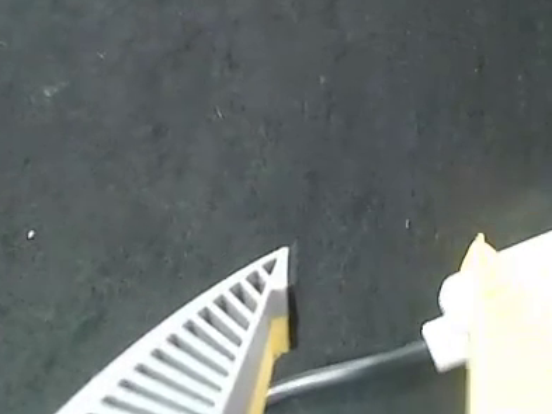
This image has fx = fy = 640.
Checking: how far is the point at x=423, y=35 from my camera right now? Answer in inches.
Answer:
8.0 in.
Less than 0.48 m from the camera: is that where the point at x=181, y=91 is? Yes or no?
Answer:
Yes.
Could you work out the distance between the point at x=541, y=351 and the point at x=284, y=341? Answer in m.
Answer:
0.045 m.
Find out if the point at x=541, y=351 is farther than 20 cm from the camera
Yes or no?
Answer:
No.
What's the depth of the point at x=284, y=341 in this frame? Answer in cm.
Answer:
12.0 cm.
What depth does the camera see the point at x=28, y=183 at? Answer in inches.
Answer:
8.5 in.
